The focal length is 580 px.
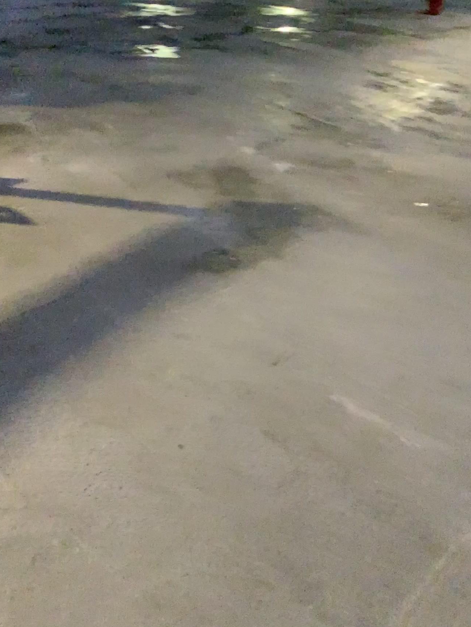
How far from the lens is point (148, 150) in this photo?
12.5 ft

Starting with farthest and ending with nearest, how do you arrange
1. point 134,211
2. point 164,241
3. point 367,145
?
point 367,145
point 134,211
point 164,241

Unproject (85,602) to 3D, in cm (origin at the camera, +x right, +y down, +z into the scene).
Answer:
(-35, 68, 137)

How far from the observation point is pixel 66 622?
1.33 m

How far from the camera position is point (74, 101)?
4.64 metres

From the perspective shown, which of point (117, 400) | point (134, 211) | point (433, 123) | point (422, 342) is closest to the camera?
point (117, 400)

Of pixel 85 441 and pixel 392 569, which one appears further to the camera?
pixel 85 441

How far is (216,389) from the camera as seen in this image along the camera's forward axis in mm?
1963

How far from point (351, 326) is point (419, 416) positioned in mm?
521

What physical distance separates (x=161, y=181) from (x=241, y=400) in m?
1.88

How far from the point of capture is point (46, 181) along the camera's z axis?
3.29 metres

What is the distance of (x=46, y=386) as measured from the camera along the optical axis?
6.33 ft

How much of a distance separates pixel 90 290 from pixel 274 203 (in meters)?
1.32

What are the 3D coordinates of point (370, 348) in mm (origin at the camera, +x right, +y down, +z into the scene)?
(514, 132, 2213)

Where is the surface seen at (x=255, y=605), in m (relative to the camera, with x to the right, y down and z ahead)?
(0.05, 0.69, 1.37)

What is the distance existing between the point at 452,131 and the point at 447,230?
183cm

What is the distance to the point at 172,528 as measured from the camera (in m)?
1.53

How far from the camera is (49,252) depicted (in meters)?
2.64

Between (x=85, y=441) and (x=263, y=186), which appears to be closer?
(x=85, y=441)

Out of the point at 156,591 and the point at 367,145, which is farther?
the point at 367,145

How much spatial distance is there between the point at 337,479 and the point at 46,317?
1252 mm

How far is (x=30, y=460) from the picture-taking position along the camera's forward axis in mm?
1683

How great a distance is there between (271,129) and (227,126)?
0.34 meters
